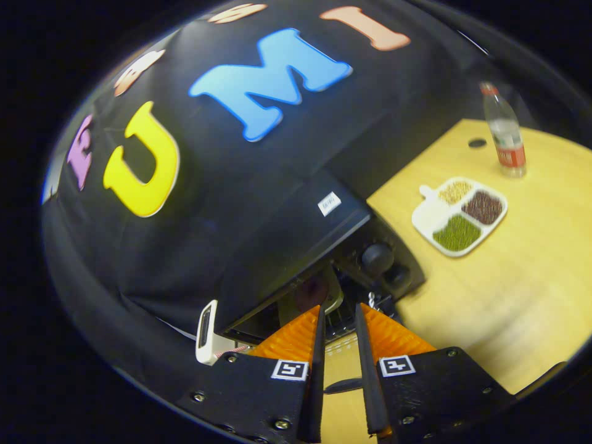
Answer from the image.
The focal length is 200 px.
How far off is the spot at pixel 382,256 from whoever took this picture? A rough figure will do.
20 cm.
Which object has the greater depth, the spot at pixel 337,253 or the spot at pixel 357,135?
The spot at pixel 357,135.
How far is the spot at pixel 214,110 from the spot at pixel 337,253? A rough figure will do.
45 cm.
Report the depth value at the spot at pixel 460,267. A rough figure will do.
22 cm.
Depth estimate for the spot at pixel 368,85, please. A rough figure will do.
35 cm.
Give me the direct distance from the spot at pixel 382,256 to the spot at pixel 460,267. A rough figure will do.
17 cm.
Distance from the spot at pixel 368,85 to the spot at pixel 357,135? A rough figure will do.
16 cm.
